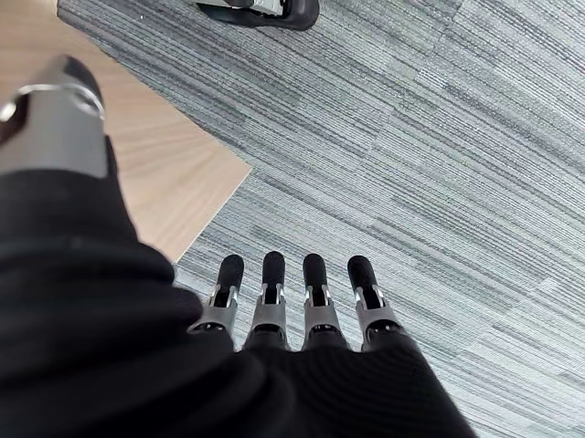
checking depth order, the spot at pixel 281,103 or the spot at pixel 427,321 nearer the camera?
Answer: spot at pixel 281,103
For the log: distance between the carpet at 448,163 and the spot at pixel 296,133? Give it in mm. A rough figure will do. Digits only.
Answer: 278
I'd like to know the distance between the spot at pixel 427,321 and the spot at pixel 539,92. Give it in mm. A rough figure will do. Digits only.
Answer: 503
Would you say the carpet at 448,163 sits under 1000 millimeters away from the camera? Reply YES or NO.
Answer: YES
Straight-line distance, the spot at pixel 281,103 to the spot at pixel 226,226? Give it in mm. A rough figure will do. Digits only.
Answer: 285
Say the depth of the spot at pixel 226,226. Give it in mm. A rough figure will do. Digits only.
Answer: 617
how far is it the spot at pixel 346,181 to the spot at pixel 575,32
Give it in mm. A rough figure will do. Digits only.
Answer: 396
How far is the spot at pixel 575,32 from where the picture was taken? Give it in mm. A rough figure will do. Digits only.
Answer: 400
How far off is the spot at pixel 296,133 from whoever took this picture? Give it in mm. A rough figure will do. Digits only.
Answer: 512
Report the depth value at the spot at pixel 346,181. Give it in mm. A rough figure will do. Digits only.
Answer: 538
